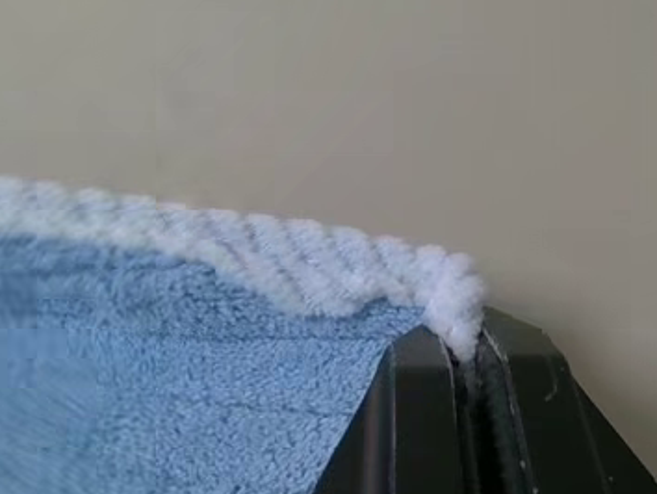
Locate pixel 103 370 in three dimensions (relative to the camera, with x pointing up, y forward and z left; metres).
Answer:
(-0.018, 0.106, 0.032)

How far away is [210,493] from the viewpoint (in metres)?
0.094

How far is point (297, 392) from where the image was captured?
0.325 ft

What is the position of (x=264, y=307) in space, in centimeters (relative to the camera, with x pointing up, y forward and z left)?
(-0.9, 10.4, 0.9)

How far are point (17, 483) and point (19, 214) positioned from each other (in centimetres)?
4.2

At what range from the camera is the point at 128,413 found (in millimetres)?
103

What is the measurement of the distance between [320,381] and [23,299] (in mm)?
48

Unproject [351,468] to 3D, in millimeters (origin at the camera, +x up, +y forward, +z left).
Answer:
(-21, 68, -2)

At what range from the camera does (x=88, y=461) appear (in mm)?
100

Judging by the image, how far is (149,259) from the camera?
109mm

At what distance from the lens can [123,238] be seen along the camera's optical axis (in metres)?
0.112

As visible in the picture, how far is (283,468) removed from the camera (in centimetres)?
9.4

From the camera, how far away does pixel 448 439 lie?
0.066m

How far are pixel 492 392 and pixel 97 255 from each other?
0.064m

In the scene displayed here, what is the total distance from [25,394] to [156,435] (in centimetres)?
2.2

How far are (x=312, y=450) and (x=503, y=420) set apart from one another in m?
0.033

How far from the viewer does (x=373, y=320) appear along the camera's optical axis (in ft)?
0.330

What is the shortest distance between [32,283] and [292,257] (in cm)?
3.9
